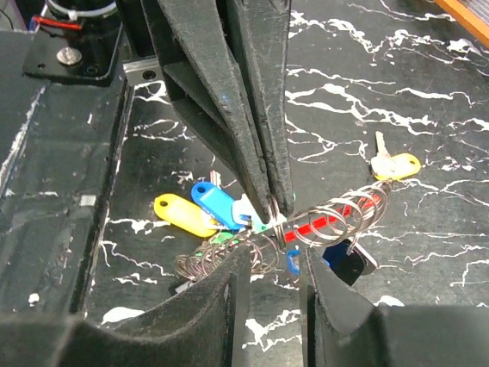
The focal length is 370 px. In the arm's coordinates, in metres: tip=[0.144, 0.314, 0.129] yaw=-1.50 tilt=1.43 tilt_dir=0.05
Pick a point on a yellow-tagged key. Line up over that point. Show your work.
Yellow-tagged key: at (176, 210)
Spot straight below the gripper: (250, 328)
Offset right in the image ≈ -0.058 m
Offset up in the image ≈ 0.077 m
Image right, in the arm's axes = (cos(yaw), sin(yaw)) = (cos(-1.50), sin(-1.50)) = (0.071, -0.997)
Image up, in the arm's axes = (-sin(yaw), cos(yaw)) = (0.997, 0.071)
Move = offset right × image right + offset up × image up = -0.058 × (0.071, -0.997) + 0.077 × (0.997, 0.071) = (0.073, 0.063) m
Target = tip + move = (0.144, 0.314) + (0.073, 0.063) = (0.217, 0.377) m
Distance to move = √(0.073² + 0.063²) = 0.096 m
Lined up to begin with (within 0.02 m)? 0.096 ≥ 0.02, so no
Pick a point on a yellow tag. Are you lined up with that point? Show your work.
Yellow tag: at (406, 168)
Spot straight below the gripper: (250, 328)
Offset right in the image ≈ 0.129 m
Offset up in the image ≈ 0.140 m
Image right, in the arm's axes = (cos(yaw), sin(yaw)) = (cos(-1.50), sin(-1.50)) = (0.071, -0.997)
Image up, in the arm's axes = (-sin(yaw), cos(yaw)) = (0.997, 0.071)
Move = offset right × image right + offset up × image up = 0.129 × (0.071, -0.997) + 0.140 × (0.997, 0.071) = (0.149, -0.119) m
Target = tip + move = (0.144, 0.314) + (0.149, -0.119) = (0.293, 0.195) m
Distance to move = √(0.149² + (-0.119)²) = 0.191 m
Lined up (within 0.02 m)? 0.191 ≥ 0.02, so no
